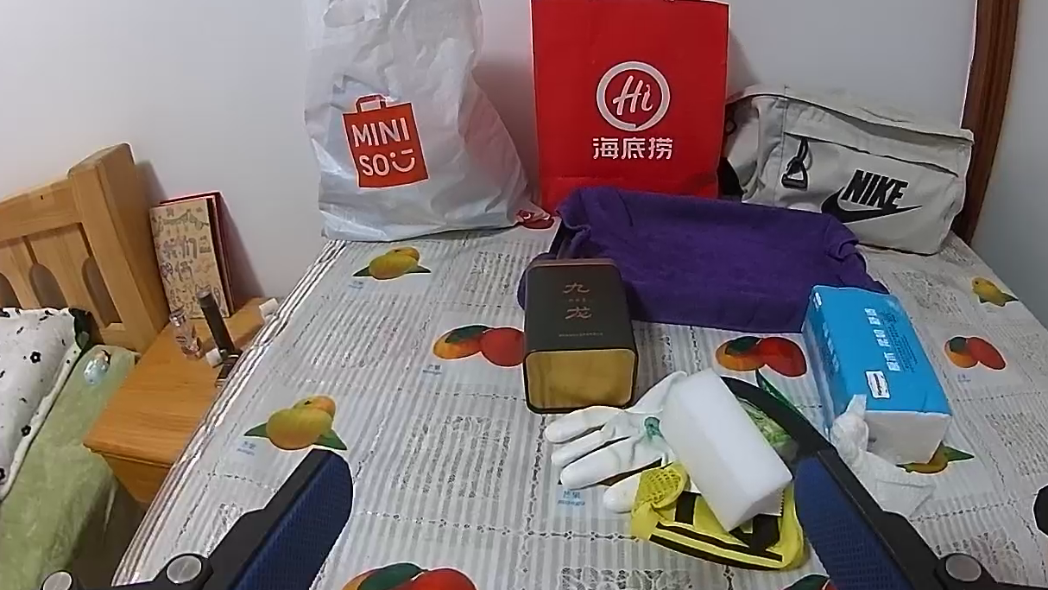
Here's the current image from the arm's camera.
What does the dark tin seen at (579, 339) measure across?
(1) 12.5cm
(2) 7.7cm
2

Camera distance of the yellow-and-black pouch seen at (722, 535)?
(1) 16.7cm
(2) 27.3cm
2

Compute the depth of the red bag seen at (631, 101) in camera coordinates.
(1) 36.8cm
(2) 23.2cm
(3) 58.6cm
3

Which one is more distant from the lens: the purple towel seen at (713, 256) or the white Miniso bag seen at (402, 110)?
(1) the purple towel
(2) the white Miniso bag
1

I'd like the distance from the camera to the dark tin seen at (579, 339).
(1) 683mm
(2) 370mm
2

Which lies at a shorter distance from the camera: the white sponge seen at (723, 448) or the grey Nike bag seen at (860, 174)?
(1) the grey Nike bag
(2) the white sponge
2

